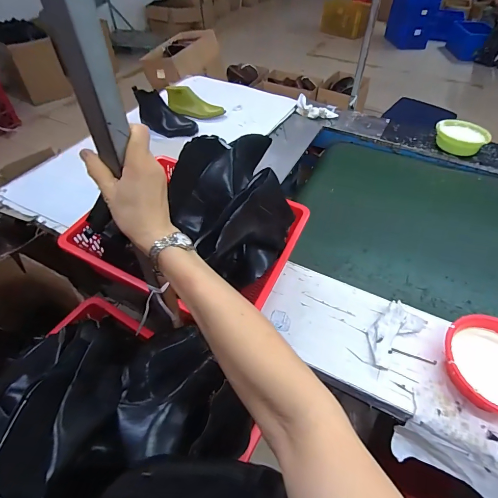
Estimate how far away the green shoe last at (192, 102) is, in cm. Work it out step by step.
Edge pixels: (167, 86), (218, 117)
Actual size ≈ 24.9 cm
Apparent size = √((218 − 167)² + (117 − 86)²) = 60 px
Focal length ≈ 330 px
Distance from the camera = focal length × actual size ÷ apparent size = 330 × 24.9 ÷ 60 = 136.9 cm
